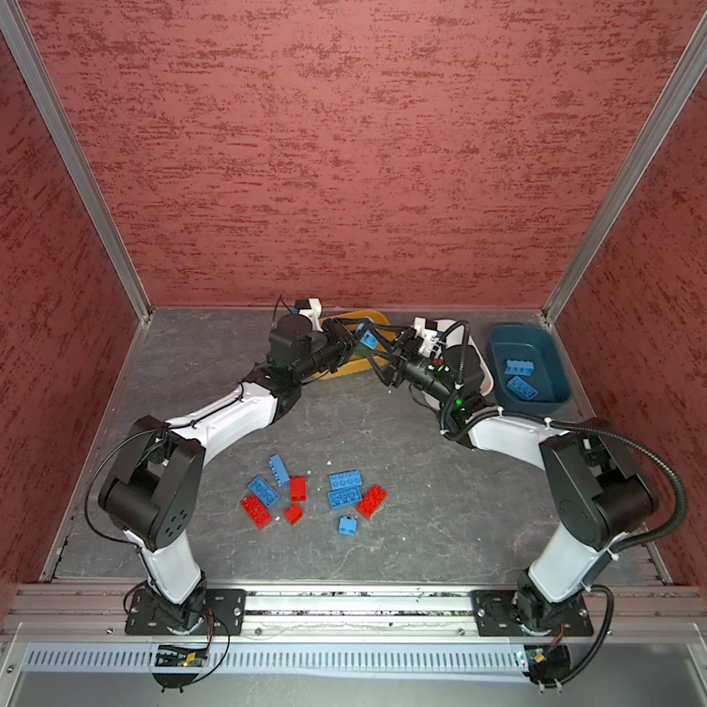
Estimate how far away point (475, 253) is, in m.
1.117
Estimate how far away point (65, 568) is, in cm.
81.2
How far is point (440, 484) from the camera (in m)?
0.915
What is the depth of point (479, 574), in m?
0.807
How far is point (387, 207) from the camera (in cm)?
100.2
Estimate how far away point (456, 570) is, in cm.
81.0
